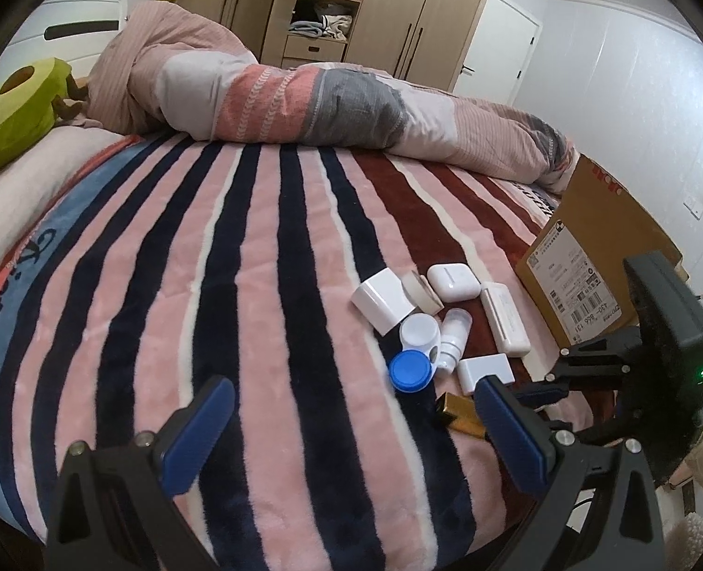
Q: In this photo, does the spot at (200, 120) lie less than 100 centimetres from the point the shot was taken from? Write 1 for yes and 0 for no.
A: 1
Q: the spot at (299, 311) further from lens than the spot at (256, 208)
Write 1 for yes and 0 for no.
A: 0
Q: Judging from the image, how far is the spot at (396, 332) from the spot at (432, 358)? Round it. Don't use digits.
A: four centimetres
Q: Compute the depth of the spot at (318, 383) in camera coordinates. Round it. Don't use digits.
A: eighteen centimetres
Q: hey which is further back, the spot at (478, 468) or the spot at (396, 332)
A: the spot at (396, 332)
